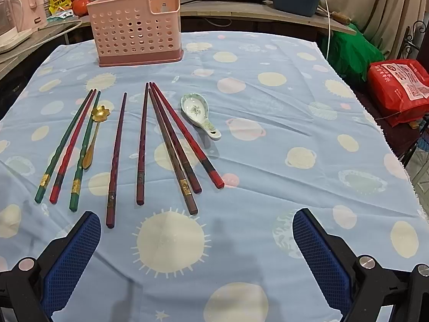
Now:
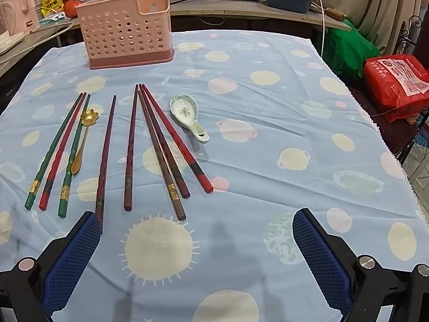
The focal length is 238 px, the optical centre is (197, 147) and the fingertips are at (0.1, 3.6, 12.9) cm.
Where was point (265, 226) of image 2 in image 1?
[274, 221]
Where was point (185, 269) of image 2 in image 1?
[197, 262]
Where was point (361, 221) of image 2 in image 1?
[365, 219]
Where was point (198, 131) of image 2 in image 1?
[210, 129]
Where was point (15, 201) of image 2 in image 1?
[25, 194]
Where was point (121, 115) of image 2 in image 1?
[131, 112]
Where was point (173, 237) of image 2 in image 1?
[185, 231]
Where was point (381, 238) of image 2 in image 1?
[384, 236]
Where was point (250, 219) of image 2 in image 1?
[259, 214]
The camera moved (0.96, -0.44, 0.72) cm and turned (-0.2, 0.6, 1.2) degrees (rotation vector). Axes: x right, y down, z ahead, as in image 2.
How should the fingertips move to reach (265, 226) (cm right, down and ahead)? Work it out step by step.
In image 1: (274, 221)
Lens distortion: small
Corrected for the turn = (274, 221) rotated by (0.2, -0.6, -1.2) degrees = (273, 218)
Shift in x = 273 - 265 = 8 px, too small to triangulate
Estimated depth ≈ 20.4 cm
Right of the camera ≈ 6.3 cm
Down from the camera ≈ 7.2 cm
From the fingertips = (right, down, depth) - fingertips = (6.3, 7.2, 20.4) - (0.1, 3.6, 12.9) = (6.2, 3.6, 7.5) cm
If I closed now, would that point be between the fingertips? no
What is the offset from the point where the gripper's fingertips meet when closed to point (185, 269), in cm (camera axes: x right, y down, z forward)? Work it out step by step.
In image 1: (197, 262)
Lens distortion: too large to triangulate
Estimated depth ≈ 17.9 cm
Right of the camera ≈ -1.0 cm
Down from the camera ≈ 10.1 cm
From the fingertips = (right, down, depth) - fingertips = (-1.0, 10.1, 17.9) - (0.1, 3.6, 12.9) = (-1.1, 6.5, 5.0) cm
If I closed now, would that point be between the fingertips? no
